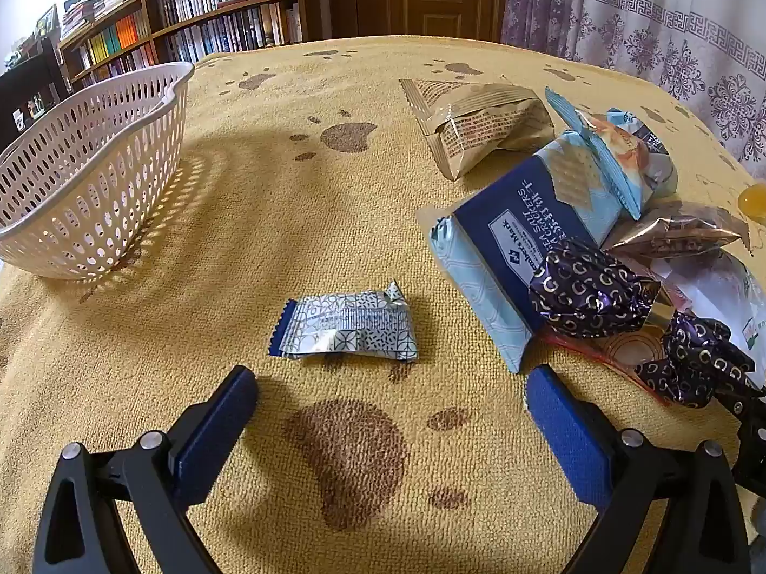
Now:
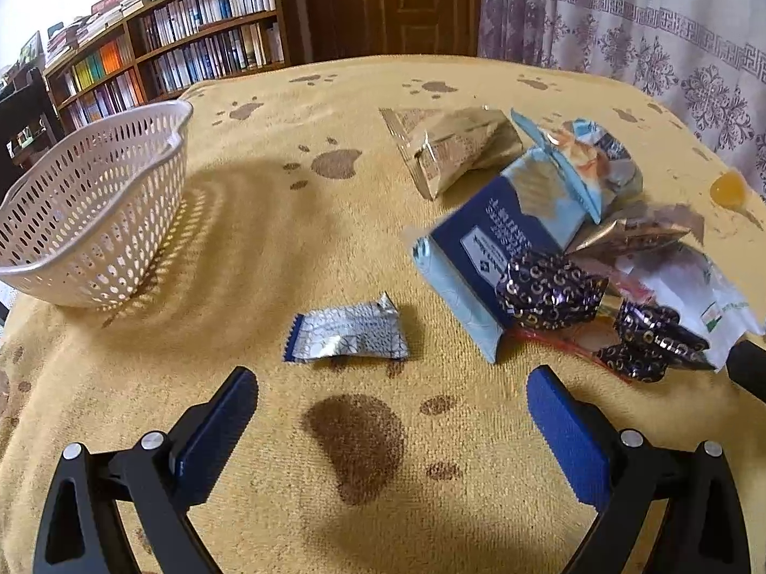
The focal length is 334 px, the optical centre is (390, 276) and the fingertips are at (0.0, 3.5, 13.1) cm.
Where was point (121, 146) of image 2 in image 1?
[119, 110]
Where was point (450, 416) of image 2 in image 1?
[462, 433]
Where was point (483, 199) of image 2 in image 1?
[515, 180]
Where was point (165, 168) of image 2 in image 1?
[156, 129]
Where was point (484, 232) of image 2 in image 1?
[515, 217]
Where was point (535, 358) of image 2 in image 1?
[563, 369]
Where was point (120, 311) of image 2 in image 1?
[99, 284]
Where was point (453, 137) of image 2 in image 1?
[480, 112]
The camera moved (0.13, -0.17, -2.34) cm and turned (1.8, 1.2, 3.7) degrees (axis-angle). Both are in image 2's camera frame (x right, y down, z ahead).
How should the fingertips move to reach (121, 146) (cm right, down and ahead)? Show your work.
In image 1: (119, 110)
Lens distortion: too large to triangulate
Estimated depth ≈ 19.0 cm
Right of the camera ≈ -22.0 cm
Down from the camera ≈ -10.6 cm
Offset = (right, down, depth) - fingertips = (-22.0, -10.6, 19.0) - (0.0, 3.5, 13.1) = (-22.0, -14.1, 5.9) cm
Would closing now pinch that exact spot? no
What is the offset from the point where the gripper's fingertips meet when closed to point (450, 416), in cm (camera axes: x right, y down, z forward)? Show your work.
In image 1: (462, 433)
Lens distortion: too large to triangulate
Estimated depth ≈ 12.2 cm
Right of the camera ≈ 2.4 cm
Down from the camera ≈ 5.5 cm
Offset = (right, down, depth) - fingertips = (2.4, 5.5, 12.2) - (0.0, 3.5, 13.1) = (2.4, 2.0, -0.9) cm
Would closing now pinch that exact spot? maybe
